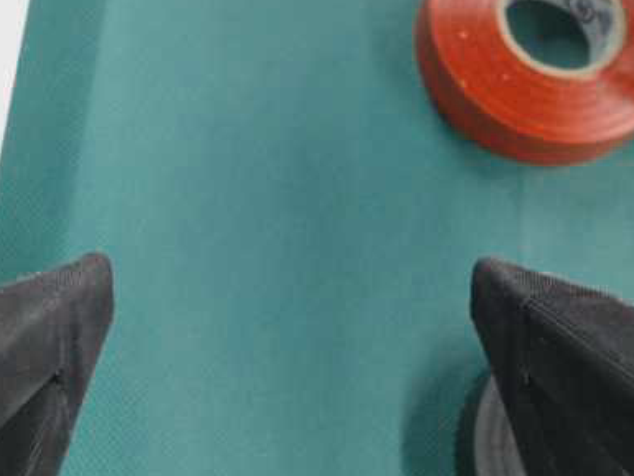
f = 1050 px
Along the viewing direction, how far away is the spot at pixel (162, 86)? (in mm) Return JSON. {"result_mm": 286}
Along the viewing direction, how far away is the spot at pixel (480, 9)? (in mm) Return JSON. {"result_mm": 289}
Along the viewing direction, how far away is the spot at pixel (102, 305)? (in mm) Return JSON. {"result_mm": 161}
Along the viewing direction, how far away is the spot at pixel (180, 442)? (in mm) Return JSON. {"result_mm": 258}
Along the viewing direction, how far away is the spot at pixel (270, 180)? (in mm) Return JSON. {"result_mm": 283}
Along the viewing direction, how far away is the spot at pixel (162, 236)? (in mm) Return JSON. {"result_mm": 273}
